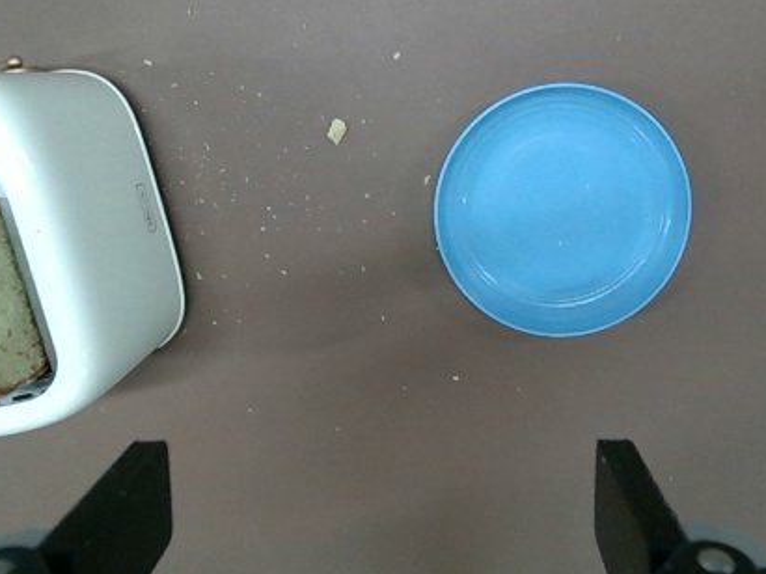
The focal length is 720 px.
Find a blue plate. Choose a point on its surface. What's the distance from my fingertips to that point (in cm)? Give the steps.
Where the fingertips would meet: pixel (385, 456), depth ~ 16.4 cm
Blue plate: pixel (563, 185), depth ~ 57.1 cm
Forward = object depth - fingertip depth = 57.1 - 16.4 = 40.7 cm
Right of the fingertips ~ 11.5 cm
Down from the fingertips ~ -6.0 cm
Total distance = sqrt(forward**2 + right**2 + down**2) = sqrt(40.7**2 + 11.5**2 + (-6.0)**2) = 42.7 cm
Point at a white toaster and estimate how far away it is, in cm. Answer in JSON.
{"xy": [45, 138], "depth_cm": 43.6}
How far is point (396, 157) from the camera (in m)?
0.575
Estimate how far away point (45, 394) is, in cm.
43.8
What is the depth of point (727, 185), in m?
0.574
